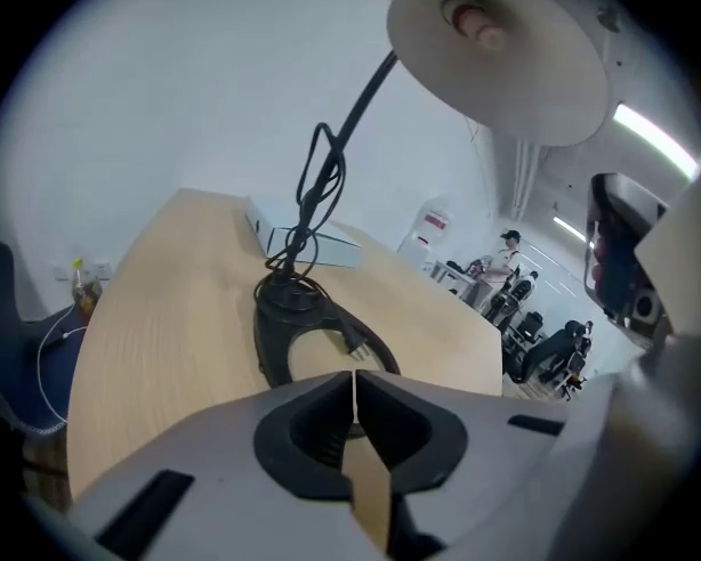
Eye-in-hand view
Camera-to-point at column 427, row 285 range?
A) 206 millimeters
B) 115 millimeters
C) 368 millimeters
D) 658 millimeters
D)
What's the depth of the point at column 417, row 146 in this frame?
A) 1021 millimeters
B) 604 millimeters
A)
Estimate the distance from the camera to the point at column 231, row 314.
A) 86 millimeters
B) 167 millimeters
B)
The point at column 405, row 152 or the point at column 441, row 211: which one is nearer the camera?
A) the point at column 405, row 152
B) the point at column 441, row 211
A)
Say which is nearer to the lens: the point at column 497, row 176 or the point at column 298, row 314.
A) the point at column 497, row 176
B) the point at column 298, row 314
B)
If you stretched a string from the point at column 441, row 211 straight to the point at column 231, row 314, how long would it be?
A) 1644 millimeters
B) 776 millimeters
A)
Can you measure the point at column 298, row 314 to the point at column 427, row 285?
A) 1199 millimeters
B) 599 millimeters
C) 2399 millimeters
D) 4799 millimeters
B)
